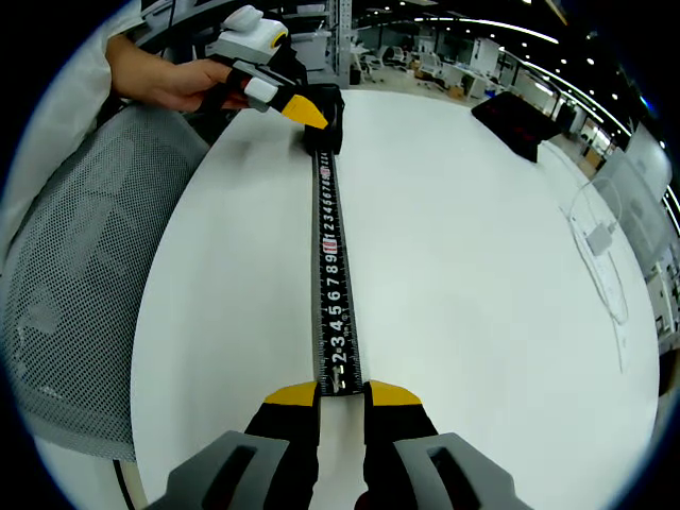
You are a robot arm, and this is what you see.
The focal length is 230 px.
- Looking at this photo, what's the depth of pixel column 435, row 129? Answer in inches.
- ~12.2 inches
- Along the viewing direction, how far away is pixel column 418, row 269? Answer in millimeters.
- ~163 millimeters
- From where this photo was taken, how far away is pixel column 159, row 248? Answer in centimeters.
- ~17.2 centimeters
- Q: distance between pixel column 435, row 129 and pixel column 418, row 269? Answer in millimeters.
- ~303 millimeters
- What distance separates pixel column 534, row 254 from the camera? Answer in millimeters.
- ~174 millimeters
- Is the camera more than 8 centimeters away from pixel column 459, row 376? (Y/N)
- Y
